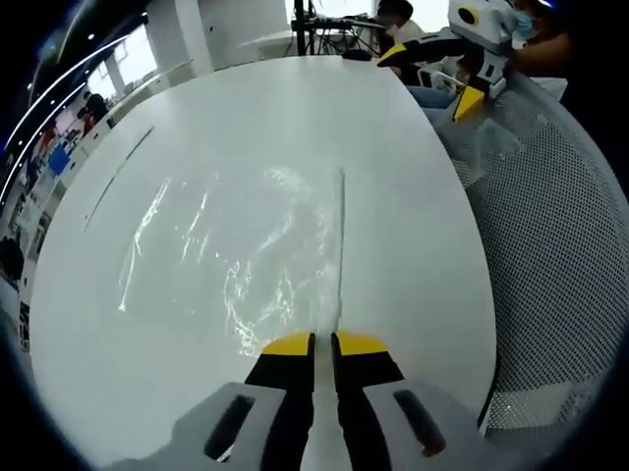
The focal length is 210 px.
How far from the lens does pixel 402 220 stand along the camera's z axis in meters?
0.169

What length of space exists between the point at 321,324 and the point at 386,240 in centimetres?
8.1

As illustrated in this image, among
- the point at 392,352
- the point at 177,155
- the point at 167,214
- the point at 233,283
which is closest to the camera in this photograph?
the point at 392,352

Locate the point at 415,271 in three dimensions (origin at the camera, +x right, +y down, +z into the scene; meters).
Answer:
(0.073, 0.027, 0.146)

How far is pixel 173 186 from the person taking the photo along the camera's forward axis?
0.208 meters

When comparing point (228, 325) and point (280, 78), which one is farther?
point (280, 78)

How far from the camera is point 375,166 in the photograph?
204mm

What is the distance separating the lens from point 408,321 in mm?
128

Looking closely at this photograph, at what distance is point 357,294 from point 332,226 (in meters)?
0.059

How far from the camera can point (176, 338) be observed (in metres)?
0.123

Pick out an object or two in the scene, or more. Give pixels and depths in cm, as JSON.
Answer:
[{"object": "table", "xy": [413, 245], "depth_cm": 15.7}]

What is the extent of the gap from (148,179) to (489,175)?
45.5cm

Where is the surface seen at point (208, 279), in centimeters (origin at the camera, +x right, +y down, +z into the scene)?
(-9.0, 3.5, 14.9)

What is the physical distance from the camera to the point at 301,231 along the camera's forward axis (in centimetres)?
16.8

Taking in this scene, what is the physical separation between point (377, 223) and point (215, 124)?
1.000 feet

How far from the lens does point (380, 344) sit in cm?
8.5

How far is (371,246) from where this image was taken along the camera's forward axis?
158 millimetres

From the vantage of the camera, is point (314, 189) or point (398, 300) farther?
point (314, 189)
